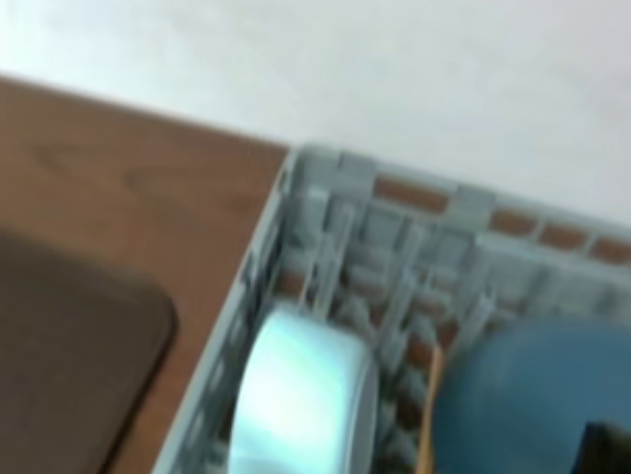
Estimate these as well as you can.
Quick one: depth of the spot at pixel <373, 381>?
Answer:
Approximately 345 millimetres.
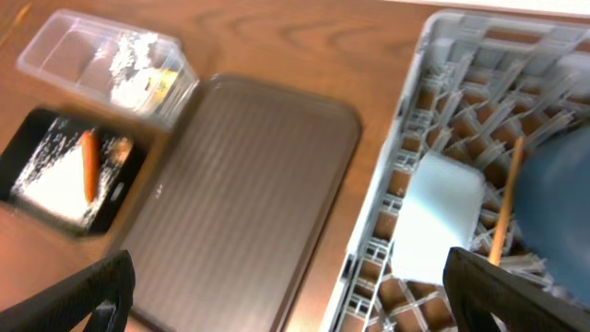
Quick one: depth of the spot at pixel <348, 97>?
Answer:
Approximately 474 millimetres.
